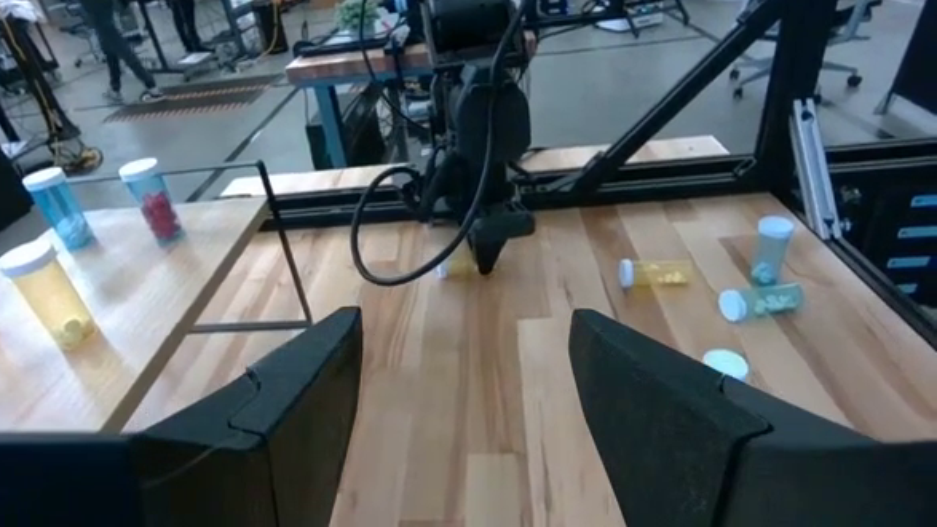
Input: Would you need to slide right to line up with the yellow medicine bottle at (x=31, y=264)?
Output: no
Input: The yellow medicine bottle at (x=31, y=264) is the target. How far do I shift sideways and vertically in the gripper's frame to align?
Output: Go 22.2 cm to the left and 4.8 cm down.
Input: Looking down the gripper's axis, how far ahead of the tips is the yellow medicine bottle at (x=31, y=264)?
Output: I'd say 15.4 cm.
